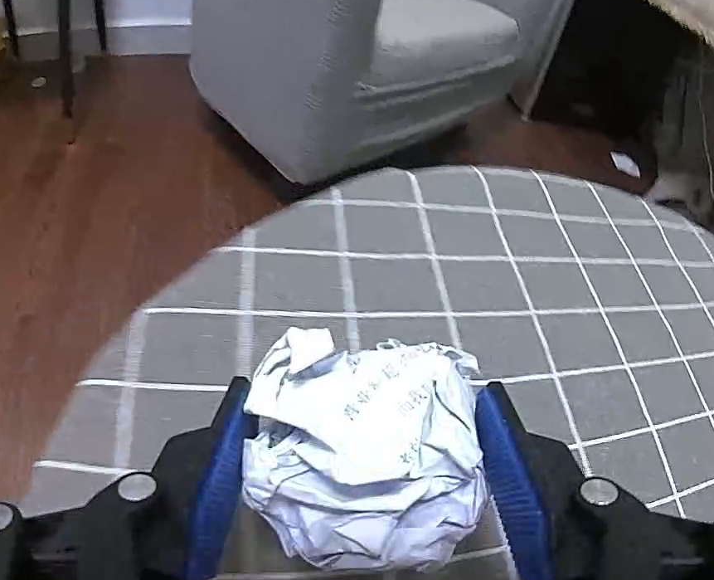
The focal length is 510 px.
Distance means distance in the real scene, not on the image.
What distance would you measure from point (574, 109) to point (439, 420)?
158.4 centimetres

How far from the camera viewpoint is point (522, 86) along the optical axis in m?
1.402

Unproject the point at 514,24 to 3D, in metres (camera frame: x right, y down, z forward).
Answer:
(0.345, -0.577, 0.969)

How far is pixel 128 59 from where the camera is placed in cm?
128.6

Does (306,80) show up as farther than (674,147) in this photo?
No

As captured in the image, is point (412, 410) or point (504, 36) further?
point (504, 36)

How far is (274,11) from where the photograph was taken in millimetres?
706

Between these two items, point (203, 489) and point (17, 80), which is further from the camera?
point (17, 80)

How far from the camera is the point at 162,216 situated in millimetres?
925

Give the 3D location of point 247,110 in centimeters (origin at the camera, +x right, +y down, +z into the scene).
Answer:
(-20.7, -33.4, 89.9)

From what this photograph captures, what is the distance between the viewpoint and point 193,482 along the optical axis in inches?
3.14

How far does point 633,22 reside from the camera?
3.860 ft

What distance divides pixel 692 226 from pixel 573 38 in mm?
1202

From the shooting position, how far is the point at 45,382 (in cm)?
67.1

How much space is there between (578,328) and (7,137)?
1299 mm

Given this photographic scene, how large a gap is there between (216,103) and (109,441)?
3.128ft

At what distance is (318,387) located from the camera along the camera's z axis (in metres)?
0.109

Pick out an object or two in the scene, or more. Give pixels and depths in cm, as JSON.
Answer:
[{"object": "grey checked cloth", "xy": [661, 343], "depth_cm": 21.8}, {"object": "grey armchair", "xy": [346, 11], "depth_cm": 62.1}]
